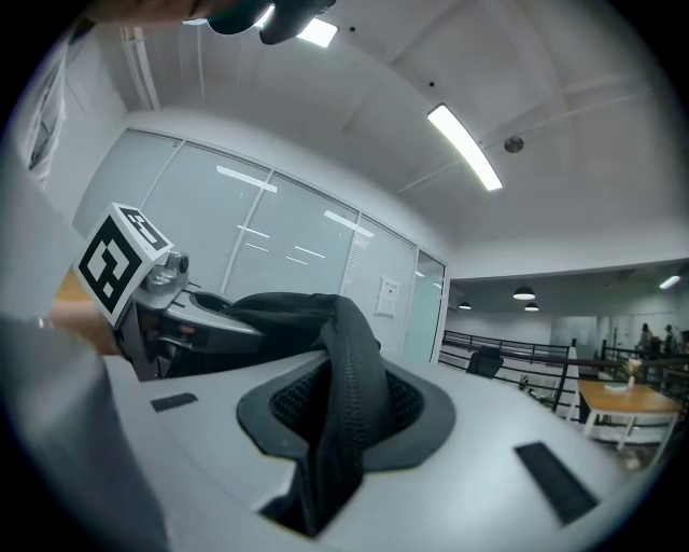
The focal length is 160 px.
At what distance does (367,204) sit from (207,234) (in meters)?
1.797

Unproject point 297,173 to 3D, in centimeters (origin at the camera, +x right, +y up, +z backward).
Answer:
(-58.1, 109.6, -157.4)

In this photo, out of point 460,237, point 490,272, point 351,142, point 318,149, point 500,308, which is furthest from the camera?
point 500,308

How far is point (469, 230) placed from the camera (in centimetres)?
256.3

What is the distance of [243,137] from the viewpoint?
50.49 inches

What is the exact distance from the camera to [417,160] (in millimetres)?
2145

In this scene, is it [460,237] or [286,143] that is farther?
[460,237]

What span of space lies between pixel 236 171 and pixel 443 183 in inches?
112.84

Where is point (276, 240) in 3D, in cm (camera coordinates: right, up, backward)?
(-69.8, 29.8, -142.9)

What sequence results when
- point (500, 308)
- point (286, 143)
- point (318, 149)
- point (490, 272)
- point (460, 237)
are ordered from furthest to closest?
point (500, 308) → point (460, 237) → point (490, 272) → point (318, 149) → point (286, 143)

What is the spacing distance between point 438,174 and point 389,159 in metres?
0.820

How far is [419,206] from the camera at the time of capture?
99.38 inches

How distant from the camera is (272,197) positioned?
4.695 ft

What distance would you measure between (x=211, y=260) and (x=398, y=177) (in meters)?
2.707

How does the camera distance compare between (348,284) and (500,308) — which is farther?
(500,308)

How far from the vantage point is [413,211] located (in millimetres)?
2438

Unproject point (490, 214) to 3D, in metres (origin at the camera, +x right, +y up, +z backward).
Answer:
(2.407, 1.011, -2.190)

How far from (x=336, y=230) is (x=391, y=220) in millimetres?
879

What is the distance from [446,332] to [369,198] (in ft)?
15.198

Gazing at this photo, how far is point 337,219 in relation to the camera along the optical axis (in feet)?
5.796

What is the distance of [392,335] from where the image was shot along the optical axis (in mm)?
2029

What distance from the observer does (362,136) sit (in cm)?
202.2

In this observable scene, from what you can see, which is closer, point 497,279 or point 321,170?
point 321,170
